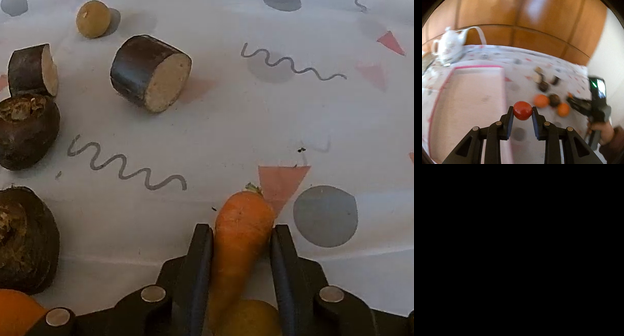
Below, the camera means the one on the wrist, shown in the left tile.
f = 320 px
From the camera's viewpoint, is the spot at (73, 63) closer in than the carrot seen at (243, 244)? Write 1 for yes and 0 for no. 0
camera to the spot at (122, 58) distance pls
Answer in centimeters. I'd say 14.2 cm.
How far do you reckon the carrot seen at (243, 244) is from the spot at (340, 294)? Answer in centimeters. Looks like 4.3 cm.
